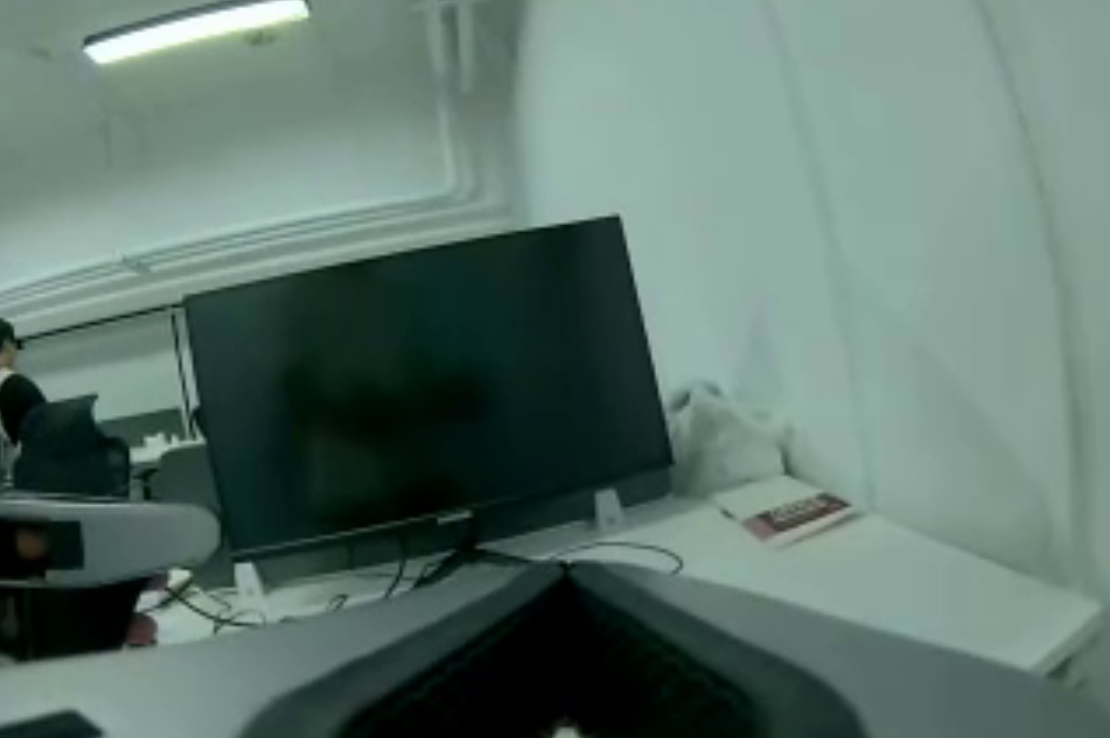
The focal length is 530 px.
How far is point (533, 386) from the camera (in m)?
0.67
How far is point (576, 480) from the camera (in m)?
0.67
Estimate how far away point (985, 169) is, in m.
0.41
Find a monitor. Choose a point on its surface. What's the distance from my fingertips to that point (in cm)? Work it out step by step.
Where the fingertips would meet: pixel (546, 541), depth ≈ 10.7 cm
Monitor: pixel (425, 379), depth ≈ 64.3 cm
Ahead = object depth − fingertip depth = 64.3 − 10.7 = 53.6 cm
Right of the fingertips ≈ -18.4 cm
Down from the fingertips ≈ 5.6 cm
Straight-line distance = √(ahead² + right² + down²) = √(53.6² + (-18.4)² + 5.6²) = 56.9 cm
